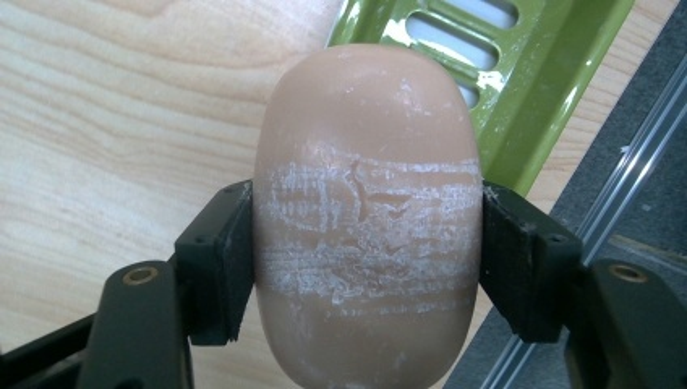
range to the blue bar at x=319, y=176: not in frame
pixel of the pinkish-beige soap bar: x=365, y=211
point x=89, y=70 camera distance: 15.1 cm
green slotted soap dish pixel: x=550, y=73
